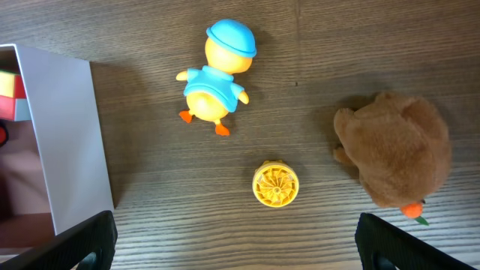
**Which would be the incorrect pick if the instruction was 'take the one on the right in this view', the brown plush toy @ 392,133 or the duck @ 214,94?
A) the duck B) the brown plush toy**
A

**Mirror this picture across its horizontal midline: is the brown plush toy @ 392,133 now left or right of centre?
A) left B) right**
B

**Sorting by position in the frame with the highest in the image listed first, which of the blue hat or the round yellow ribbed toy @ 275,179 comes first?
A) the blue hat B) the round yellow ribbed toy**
A

